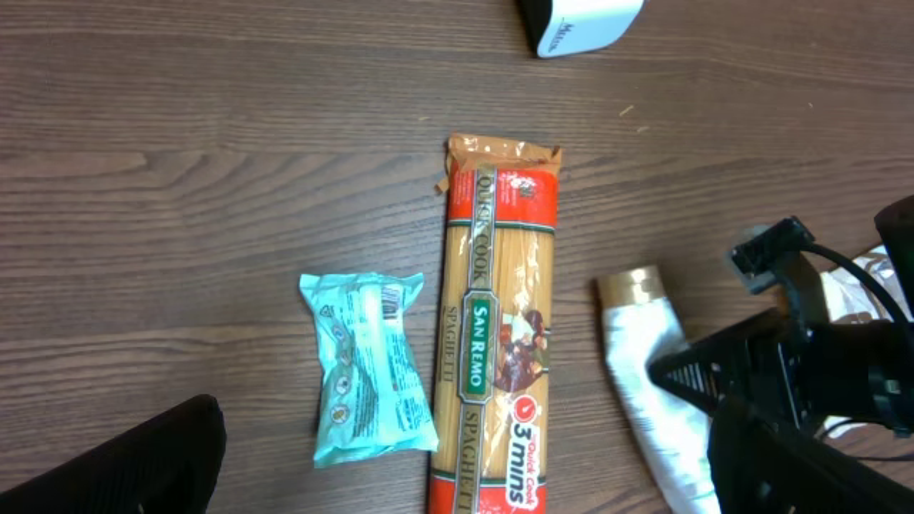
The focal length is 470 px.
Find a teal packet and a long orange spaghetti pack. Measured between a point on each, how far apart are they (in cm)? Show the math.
Teal packet: at (376, 414), depth ~ 30.6 cm
Long orange spaghetti pack: at (487, 480), depth ~ 30.9 cm
Gap across the image ~ 8.7 cm
Depth gap = 30.9 - 30.6 = 0.3 cm
Total distance = sqrt(gap across the image**2 + depth gap**2) = sqrt(8.7**2 + 0.3**2) = 8.7 cm
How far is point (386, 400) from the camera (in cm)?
30.7
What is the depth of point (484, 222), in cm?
34.8
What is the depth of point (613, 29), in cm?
39.9
